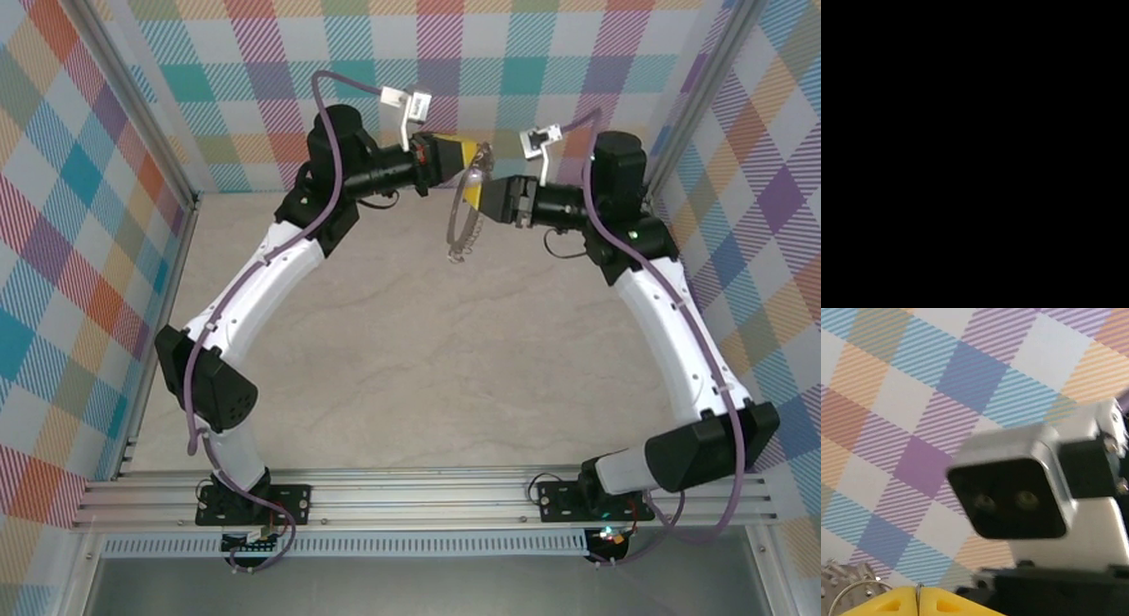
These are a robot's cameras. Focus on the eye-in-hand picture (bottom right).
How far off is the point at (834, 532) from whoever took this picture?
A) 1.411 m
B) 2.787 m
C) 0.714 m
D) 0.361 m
C)

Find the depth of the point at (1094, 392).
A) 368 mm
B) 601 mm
B)

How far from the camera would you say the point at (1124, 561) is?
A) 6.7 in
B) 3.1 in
A)

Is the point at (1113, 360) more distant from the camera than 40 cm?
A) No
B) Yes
B)

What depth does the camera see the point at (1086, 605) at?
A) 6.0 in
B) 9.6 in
A)

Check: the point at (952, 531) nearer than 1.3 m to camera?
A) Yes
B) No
A)

